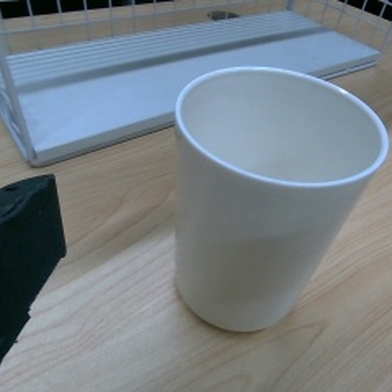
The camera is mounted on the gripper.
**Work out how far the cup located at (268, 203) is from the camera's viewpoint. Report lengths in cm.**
10.3

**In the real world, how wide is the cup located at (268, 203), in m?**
0.060

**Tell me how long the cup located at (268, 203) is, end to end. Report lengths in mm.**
112

